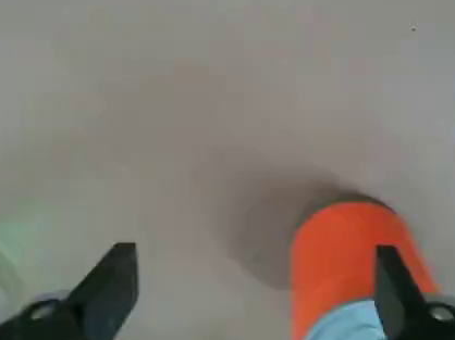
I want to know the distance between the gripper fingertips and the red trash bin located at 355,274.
32 cm
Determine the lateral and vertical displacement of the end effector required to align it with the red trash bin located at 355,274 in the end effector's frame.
8 cm right, 15 cm down
